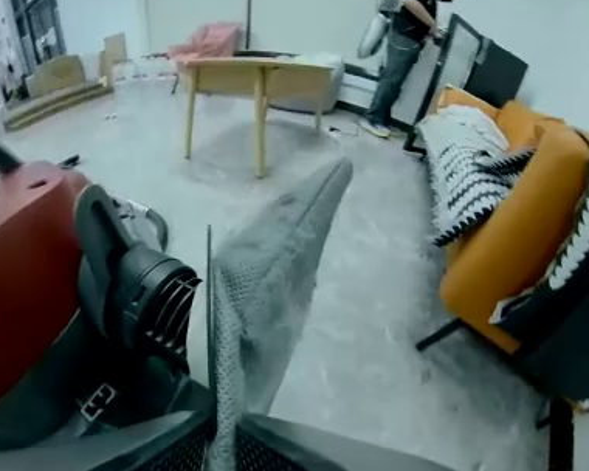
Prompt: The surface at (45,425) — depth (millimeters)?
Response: Its depth is about 48 millimeters.

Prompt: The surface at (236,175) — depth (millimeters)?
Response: Its depth is about 1036 millimeters.

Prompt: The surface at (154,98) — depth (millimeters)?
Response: Its depth is about 2366 millimeters.

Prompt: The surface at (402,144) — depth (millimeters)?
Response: Its depth is about 2023 millimeters.

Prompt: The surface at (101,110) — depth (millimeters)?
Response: Its depth is about 2028 millimeters.

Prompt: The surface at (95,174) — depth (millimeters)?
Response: Its depth is about 927 millimeters.

